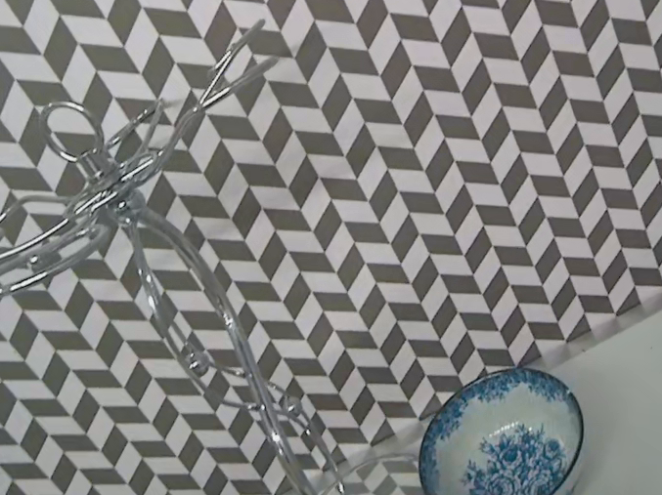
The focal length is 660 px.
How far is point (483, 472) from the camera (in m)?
0.503
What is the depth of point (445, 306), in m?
0.582
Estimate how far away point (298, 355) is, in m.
0.578
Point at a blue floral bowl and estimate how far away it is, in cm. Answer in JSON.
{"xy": [502, 444], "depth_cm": 51.6}
